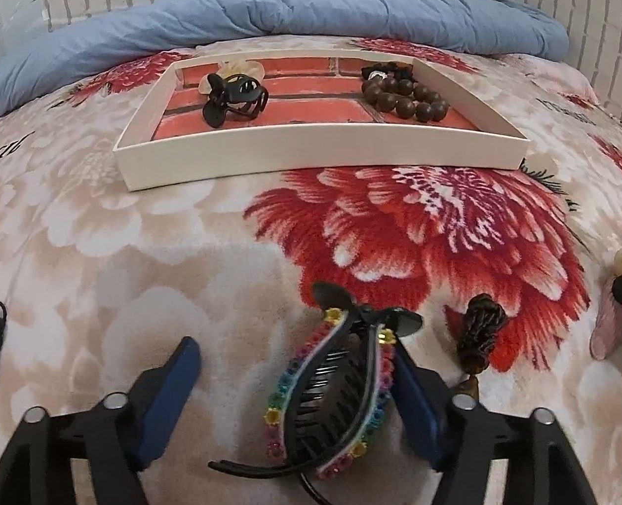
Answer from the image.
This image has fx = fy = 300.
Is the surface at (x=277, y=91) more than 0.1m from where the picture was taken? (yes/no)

Yes.

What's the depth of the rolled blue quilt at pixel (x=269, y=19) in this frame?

0.525m.

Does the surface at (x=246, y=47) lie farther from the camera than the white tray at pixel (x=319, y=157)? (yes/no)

Yes.

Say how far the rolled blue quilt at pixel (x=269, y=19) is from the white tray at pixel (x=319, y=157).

0.573m.

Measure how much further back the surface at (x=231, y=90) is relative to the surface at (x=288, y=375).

0.123m.

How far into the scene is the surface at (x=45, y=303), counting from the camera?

0.115m.

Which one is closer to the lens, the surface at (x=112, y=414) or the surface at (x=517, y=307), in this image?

The surface at (x=112, y=414).

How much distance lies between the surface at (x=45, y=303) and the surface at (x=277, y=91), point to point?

0.287m.

